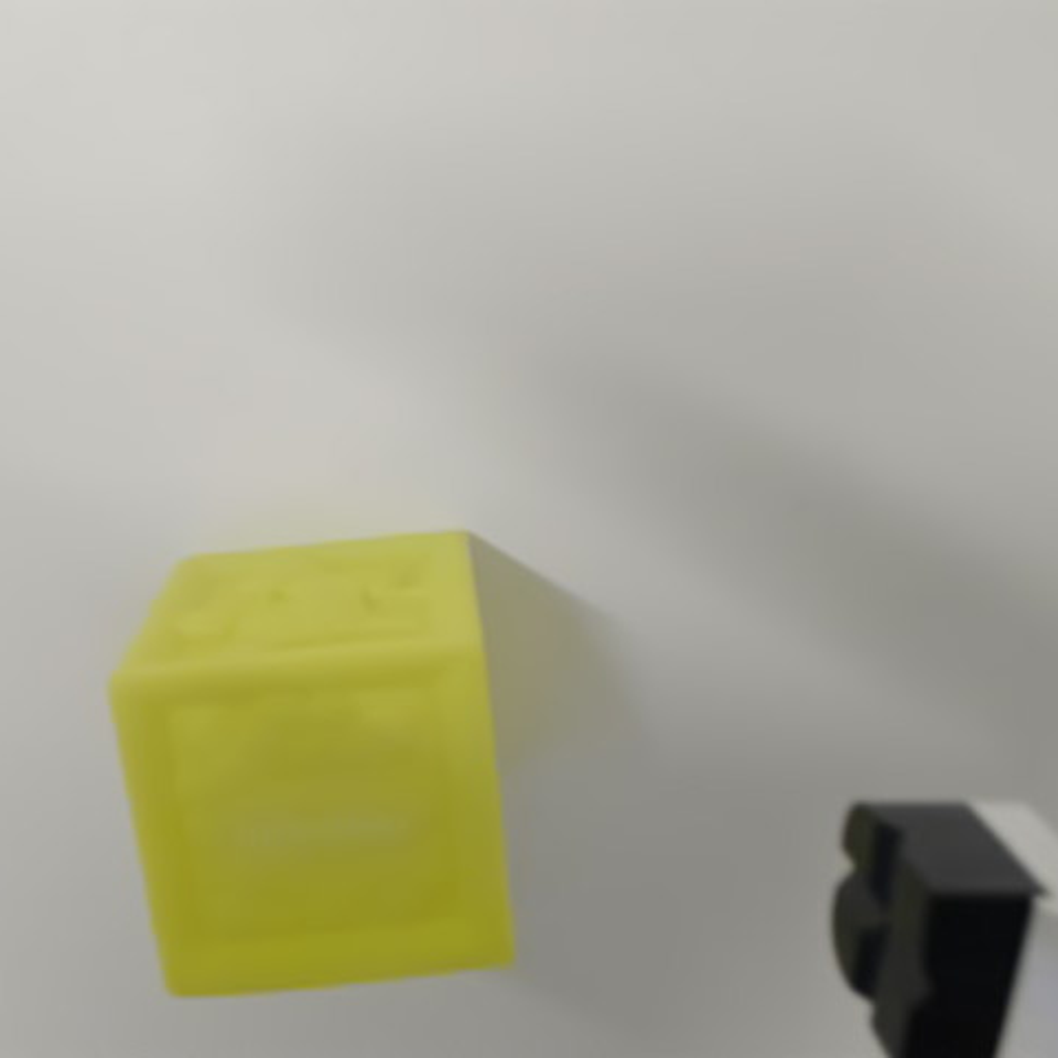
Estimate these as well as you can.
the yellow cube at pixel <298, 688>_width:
5.5 centimeters
